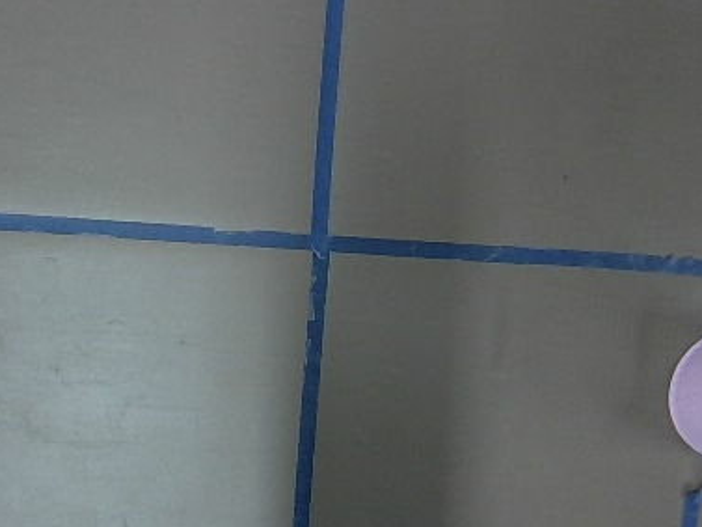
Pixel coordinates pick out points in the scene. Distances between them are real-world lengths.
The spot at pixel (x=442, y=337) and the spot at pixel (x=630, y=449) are 13.6 cm apart.
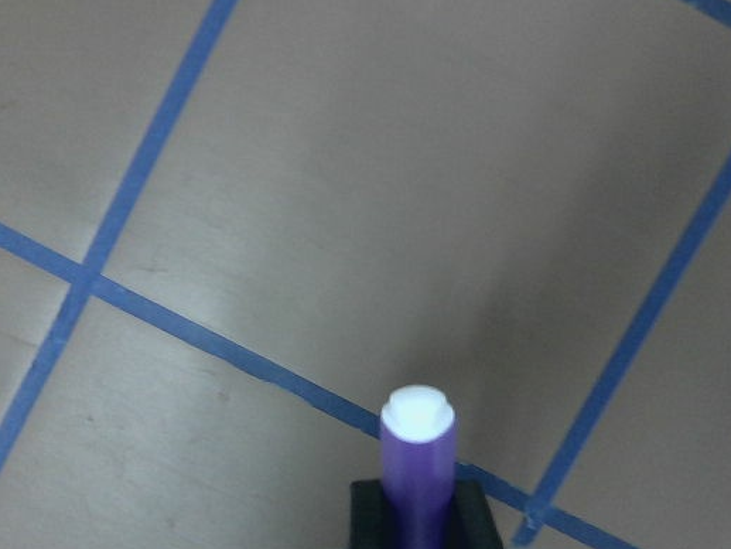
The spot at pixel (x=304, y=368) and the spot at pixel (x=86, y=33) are 18.9 cm apart.
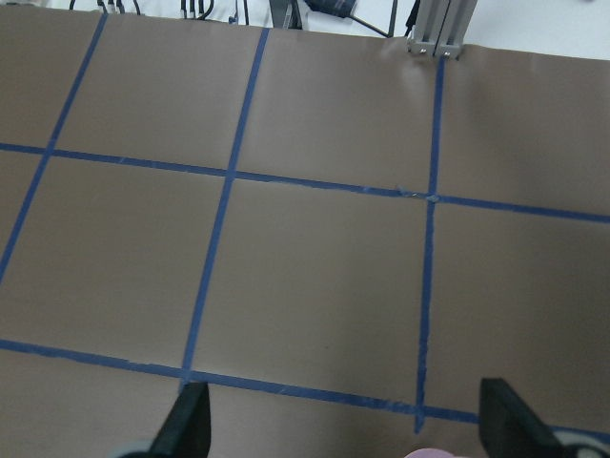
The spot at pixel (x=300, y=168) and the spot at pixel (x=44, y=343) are 34.7 cm apart.
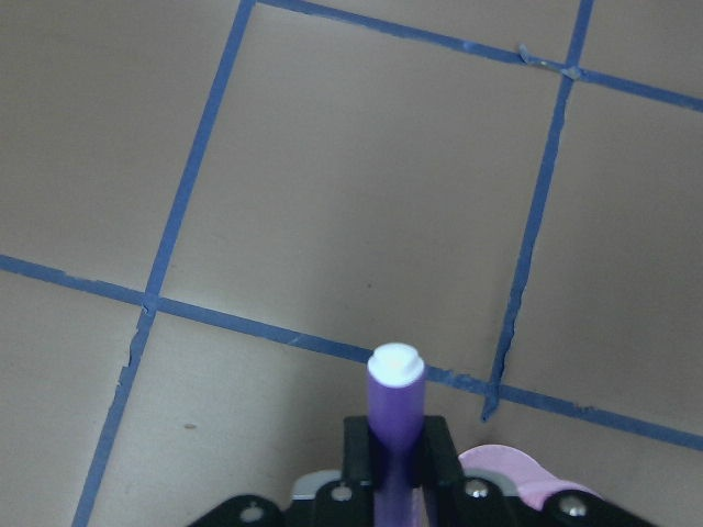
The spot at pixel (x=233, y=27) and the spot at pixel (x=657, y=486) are 43.6 cm apart.
